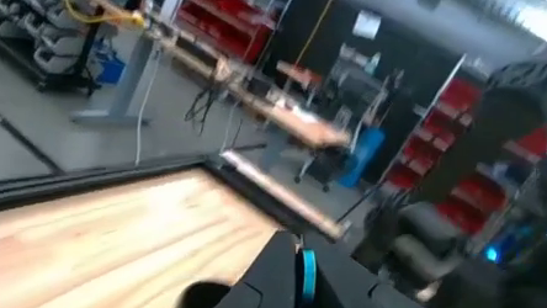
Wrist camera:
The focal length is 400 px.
> how far away is pixel (147,123) from the camera in this shot
A rough figure will do.
roughly 11 feet
> Along the viewing direction, how far away is pixel (329,120)? A rough figure will do.
roughly 9 feet
> Depth check: is pixel (20,277) in front of pixel (184,150) from the camera's point of view?
yes
> Can you tell how far pixel (182,46) is from the camera? A rough figure will do.
roughly 8 feet
> In this picture, how far from the camera is pixel (481,49)? A rough figure will do.
roughly 14 feet
> I'd like the distance from the camera to pixel (426,3). A rough figure will do.
roughly 15 feet
